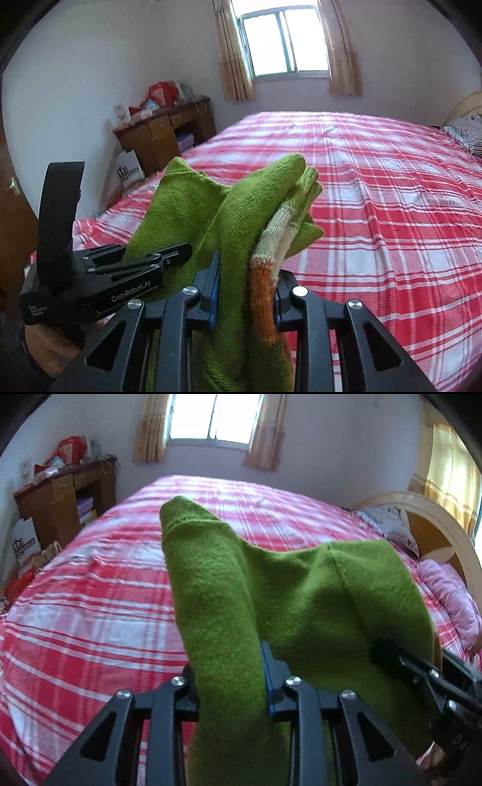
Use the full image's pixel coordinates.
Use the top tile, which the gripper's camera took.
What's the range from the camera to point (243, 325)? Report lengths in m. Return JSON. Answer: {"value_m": 0.079}
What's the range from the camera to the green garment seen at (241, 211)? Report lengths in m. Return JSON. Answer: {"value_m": 0.101}
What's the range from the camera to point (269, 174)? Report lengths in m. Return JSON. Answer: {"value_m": 0.115}
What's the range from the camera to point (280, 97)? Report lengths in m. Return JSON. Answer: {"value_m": 1.886}
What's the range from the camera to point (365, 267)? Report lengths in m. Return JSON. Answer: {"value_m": 0.196}
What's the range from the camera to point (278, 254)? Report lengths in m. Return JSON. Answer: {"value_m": 0.089}
